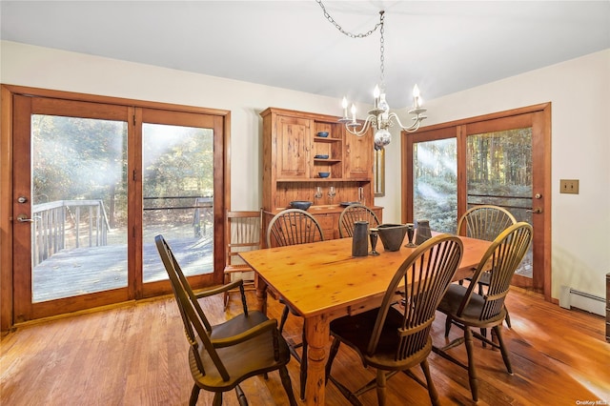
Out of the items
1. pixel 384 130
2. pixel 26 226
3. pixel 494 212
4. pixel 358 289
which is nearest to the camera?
pixel 358 289

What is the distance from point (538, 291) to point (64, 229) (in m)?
4.99

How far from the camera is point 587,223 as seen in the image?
8.89 feet

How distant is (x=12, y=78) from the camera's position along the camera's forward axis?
2.44 meters

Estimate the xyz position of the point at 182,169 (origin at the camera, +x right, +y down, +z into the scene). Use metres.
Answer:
(-1.40, -0.39, 3.20)

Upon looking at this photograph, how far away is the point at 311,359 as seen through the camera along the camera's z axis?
3.91ft

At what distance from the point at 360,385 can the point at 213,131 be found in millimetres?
2931

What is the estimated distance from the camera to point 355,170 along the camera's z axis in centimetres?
395

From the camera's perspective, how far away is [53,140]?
8.64 feet

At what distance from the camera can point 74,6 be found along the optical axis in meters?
1.98

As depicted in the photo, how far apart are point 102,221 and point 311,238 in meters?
2.12

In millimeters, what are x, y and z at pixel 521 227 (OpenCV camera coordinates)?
(1258, 141, 1628)

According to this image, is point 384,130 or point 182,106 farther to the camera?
point 182,106

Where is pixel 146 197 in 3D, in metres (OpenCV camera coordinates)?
(-1.71, -0.06, 3.03)

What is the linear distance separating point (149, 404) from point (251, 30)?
2673mm

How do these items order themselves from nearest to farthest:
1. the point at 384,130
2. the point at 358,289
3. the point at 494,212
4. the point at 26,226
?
the point at 358,289, the point at 384,130, the point at 26,226, the point at 494,212

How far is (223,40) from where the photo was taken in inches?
95.9

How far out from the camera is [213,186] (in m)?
3.36

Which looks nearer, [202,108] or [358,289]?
[358,289]

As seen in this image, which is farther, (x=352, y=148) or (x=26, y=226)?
(x=352, y=148)

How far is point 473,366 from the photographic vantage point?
1615 millimetres

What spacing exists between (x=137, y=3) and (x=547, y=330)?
407cm

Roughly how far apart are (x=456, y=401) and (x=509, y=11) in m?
2.61
